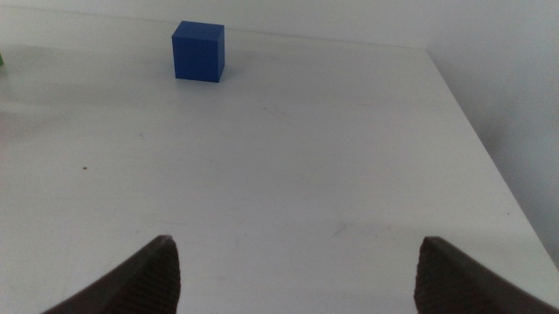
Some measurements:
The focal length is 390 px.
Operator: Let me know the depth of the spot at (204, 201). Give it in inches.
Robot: 12.5 in
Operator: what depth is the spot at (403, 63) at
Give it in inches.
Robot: 22.8 in
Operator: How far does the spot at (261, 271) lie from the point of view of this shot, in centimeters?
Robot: 27.1 cm
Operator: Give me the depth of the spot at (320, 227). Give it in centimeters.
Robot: 30.8 cm
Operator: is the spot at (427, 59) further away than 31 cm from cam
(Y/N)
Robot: Y
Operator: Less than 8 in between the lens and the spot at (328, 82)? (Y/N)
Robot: N
